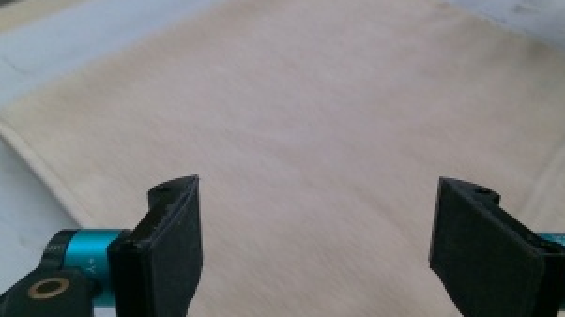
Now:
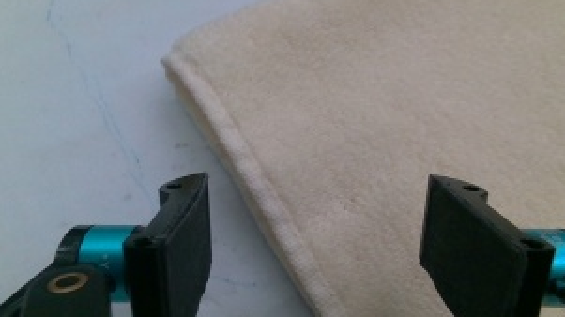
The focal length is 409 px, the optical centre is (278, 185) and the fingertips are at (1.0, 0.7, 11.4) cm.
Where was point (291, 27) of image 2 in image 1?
[66, 91]
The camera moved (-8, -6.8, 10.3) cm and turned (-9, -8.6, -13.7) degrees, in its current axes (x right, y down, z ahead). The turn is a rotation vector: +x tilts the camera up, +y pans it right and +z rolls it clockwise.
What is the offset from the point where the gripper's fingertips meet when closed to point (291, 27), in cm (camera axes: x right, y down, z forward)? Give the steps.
Match in image 1: (66, 91)
Lens distortion: small
With the camera's turn undone = (66, 91) rotated by (9, 8.6, 13.7) degrees = (164, -13)
Shift in x = 164 - 291 = -127 px
Pixels from centre = 164 - 278 = -114 px
Depth = (focal length · move right - pixels from centre · move ahead) / shift = (409 · (-8) - (-114) · 10.3) / (-127) = (-3272 - (-1174.2)) / (-127) = -2097.8 / (-127) = 16.5 cm
Right of the camera = (x - centre x) · depth / focal length = (291 - 278) · 16.5 / 409 = 0.5 cm
Down from the camera = (y - centre y) · depth / focal length = (27 - 185) · 16.5 / 409 = -6.4 cm
From the fingertips = (right, down, depth) - fingertips = (0.5, -6.4, 16.5) - (1.0, 0.7, 11.4) = (-0.5, -7.1, 5.1) cm
Between the fingers? no
